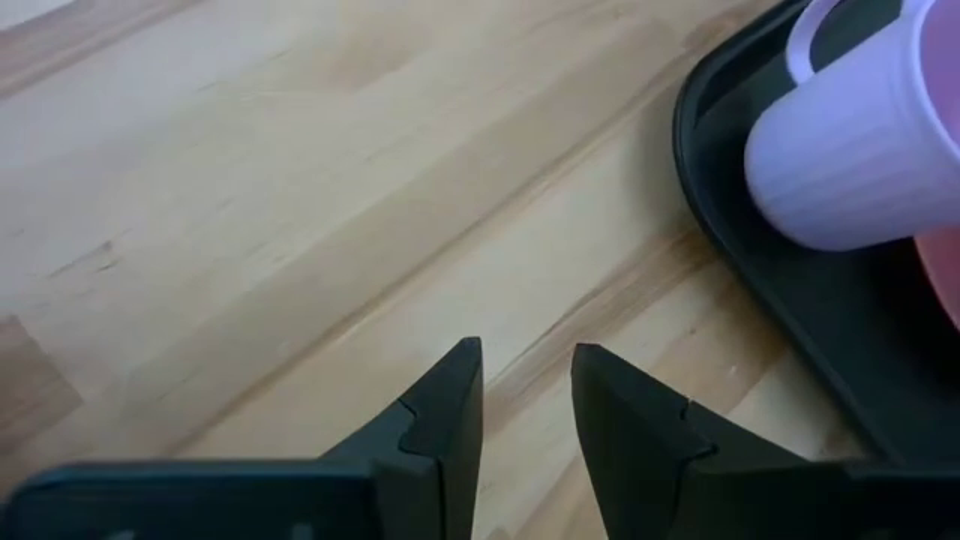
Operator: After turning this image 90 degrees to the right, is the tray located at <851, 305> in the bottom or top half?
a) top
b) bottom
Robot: b) bottom
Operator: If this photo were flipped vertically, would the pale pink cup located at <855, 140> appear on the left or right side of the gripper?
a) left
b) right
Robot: b) right
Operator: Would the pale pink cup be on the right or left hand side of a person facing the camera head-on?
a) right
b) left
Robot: b) left
